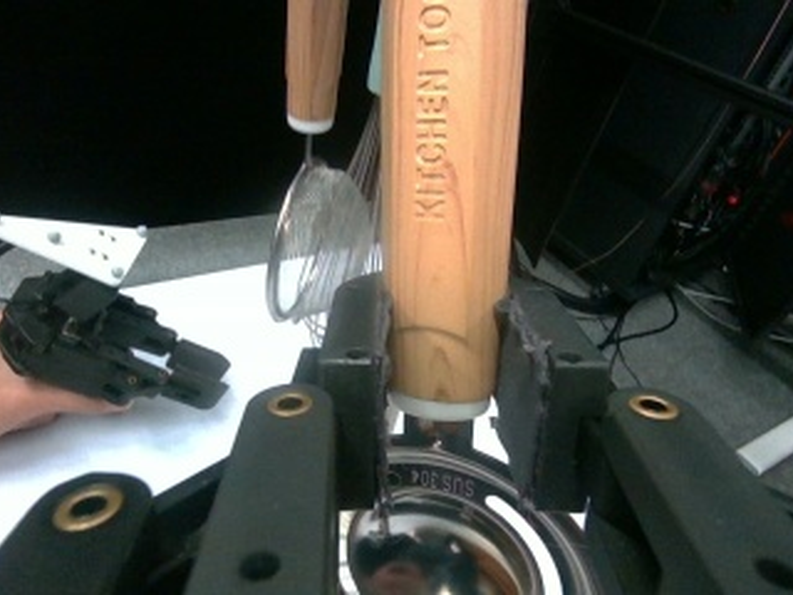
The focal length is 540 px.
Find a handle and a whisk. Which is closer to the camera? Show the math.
Handle: pixel (452, 187), depth ≈ 9.0 cm
Whisk: pixel (325, 241), depth ≈ 20.4 cm
Comparison: 9.0 < 20.4
Closer to the camera: handle
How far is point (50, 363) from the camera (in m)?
0.308
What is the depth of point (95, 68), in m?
1.117
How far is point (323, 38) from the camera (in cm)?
16.7
